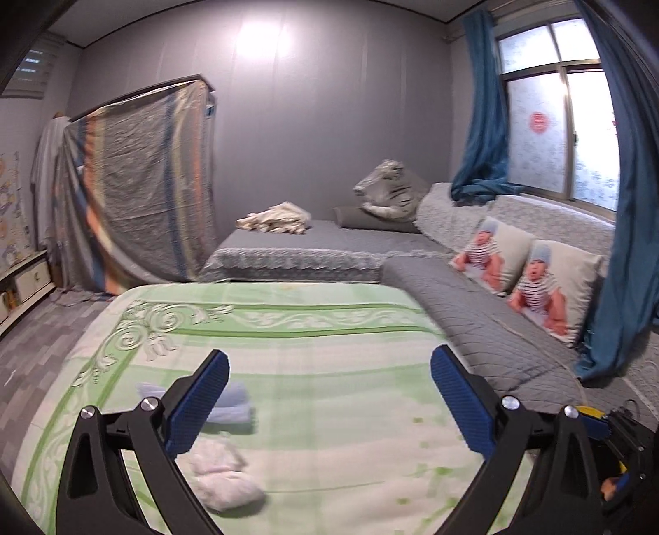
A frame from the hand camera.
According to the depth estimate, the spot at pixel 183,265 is 1.66 m from the camera.
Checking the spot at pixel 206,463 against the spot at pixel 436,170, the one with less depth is the spot at pixel 206,463.
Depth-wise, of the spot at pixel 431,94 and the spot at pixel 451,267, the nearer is the spot at pixel 451,267.
